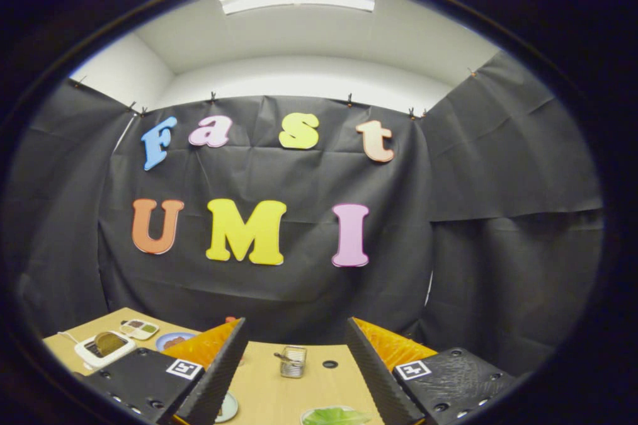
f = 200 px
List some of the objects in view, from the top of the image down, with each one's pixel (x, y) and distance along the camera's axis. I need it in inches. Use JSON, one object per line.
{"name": "pink letter", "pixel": [213, 130], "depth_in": 34.3}
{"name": "yellow letter", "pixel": [299, 131], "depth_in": 35.1}
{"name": "orange letter", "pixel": [373, 133], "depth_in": 34.9}
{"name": "blue letter", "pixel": [159, 136], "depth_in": 33.2}
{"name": "orange letter", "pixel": [143, 208], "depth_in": 32.6}
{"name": "yellow letter", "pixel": [262, 228], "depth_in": 34.6}
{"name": "pink letter", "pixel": [350, 253], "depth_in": 34.2}
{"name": "metal wire basket", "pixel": [293, 367], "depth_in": 19.4}

